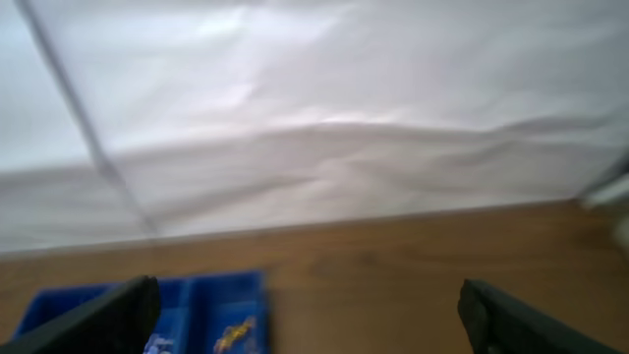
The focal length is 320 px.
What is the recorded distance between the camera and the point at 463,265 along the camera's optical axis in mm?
520

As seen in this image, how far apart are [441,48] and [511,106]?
14.5cm

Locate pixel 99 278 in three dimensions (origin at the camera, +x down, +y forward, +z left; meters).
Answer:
(0.161, 0.520, 0.347)

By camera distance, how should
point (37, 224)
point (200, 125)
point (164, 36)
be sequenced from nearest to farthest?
1. point (164, 36)
2. point (200, 125)
3. point (37, 224)

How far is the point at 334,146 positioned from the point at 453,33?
7.52 inches

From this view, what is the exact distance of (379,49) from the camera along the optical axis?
1.187 feet

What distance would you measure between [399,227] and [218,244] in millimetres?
321

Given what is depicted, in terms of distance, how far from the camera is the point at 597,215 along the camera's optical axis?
23.09 inches

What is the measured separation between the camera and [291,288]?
500 mm

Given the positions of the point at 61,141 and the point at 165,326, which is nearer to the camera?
the point at 61,141

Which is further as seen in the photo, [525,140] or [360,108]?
[525,140]

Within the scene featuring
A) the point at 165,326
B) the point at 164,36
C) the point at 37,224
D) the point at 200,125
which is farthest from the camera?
the point at 37,224

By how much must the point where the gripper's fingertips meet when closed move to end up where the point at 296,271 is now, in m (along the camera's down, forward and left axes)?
(0.118, 0.421, 0.027)

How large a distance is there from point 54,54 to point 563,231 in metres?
0.782

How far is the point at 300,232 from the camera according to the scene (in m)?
0.573

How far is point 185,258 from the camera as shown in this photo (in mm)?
541

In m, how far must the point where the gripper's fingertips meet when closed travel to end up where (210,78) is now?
0.324

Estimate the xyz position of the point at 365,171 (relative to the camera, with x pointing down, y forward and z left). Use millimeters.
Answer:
(-13, 480, -78)

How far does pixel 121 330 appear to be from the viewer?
0.076 metres

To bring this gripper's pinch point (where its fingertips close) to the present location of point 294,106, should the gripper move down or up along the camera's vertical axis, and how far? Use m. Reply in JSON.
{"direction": "up", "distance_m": 0.121}

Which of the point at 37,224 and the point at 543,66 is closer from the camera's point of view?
the point at 543,66

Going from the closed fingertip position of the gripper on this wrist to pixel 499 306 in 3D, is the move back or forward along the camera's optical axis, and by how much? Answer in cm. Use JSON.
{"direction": "back", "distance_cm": 2.0}

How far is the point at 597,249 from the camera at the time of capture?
1.762 feet

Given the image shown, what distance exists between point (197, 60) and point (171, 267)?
0.345m

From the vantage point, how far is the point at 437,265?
0.520 m

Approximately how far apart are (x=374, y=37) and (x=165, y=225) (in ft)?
1.405

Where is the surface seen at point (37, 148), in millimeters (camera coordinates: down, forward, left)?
(-39, 405, 349)
